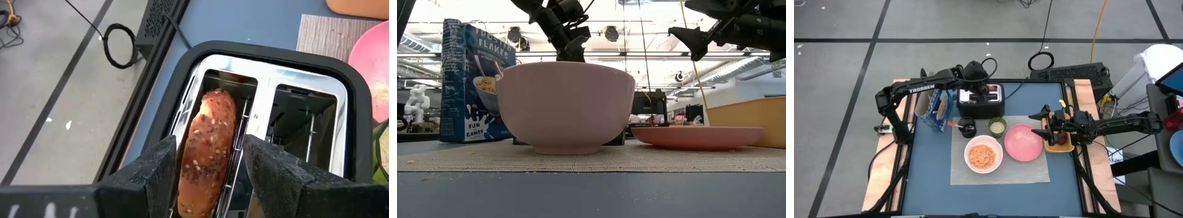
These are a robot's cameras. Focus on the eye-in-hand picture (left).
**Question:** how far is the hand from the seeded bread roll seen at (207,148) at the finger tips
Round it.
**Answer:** 1 centimetre in a straight line.

